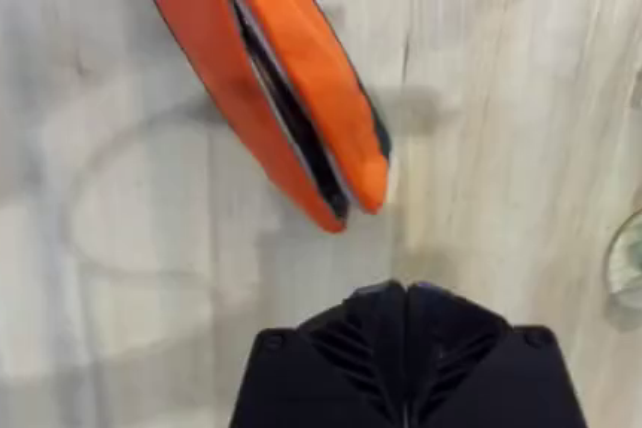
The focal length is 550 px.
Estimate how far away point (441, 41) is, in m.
0.386
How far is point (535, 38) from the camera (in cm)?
40.0
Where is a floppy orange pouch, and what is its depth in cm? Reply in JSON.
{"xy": [264, 51], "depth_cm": 27.4}
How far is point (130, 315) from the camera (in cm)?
40.4
